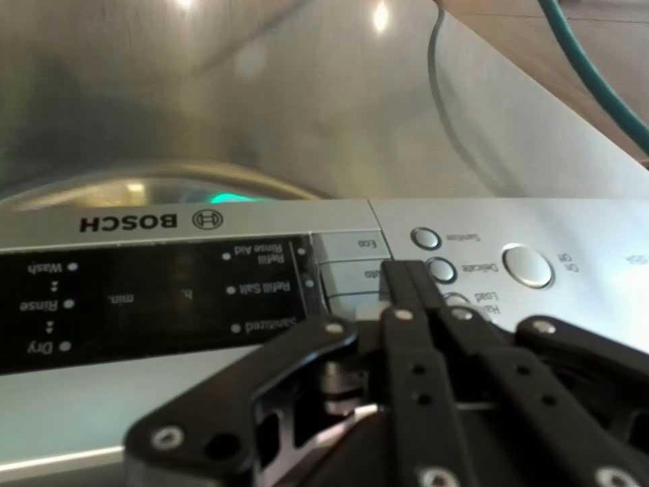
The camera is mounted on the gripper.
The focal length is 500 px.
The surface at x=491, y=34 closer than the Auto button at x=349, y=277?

no

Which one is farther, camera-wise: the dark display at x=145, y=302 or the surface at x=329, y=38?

surface at x=329, y=38

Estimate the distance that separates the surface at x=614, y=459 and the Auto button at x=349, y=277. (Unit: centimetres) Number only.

11.9

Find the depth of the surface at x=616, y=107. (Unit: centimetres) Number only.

24.9

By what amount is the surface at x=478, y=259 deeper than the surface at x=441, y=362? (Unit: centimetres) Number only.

10.5

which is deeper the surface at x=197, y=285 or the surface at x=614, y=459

surface at x=197, y=285

